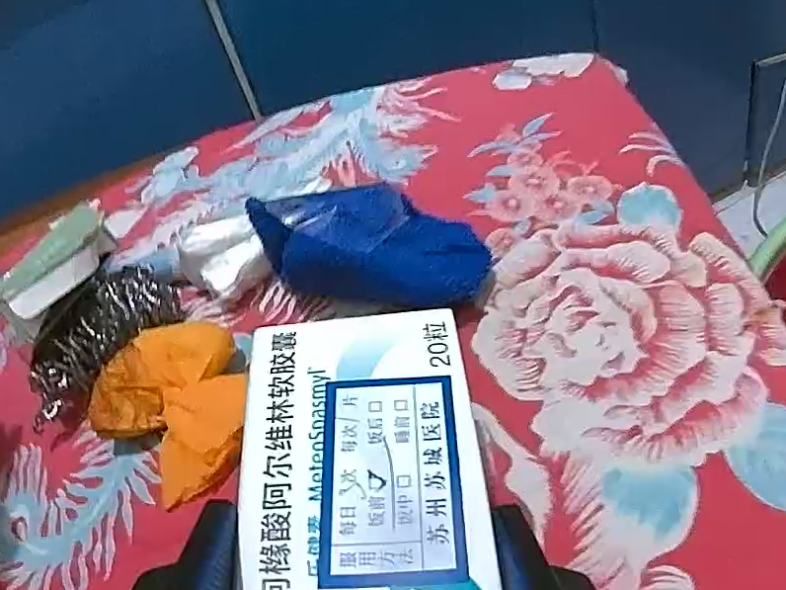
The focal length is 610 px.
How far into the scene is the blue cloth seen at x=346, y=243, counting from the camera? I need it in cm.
21.0 cm.
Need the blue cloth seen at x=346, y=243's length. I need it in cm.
9.4 cm.
